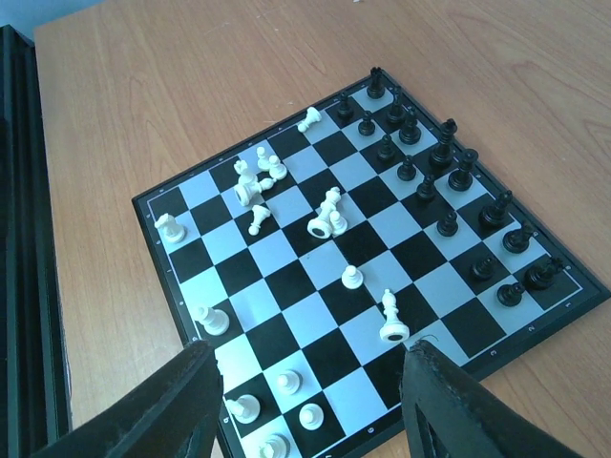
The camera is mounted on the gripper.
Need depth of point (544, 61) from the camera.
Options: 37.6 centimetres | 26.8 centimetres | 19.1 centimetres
37.6 centimetres

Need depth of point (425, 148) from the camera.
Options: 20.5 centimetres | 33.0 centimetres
33.0 centimetres

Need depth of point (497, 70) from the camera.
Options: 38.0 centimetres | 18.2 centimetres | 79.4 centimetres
38.0 centimetres

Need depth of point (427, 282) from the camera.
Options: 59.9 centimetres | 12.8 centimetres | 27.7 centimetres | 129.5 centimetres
27.7 centimetres

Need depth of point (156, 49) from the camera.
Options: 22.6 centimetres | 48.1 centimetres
48.1 centimetres

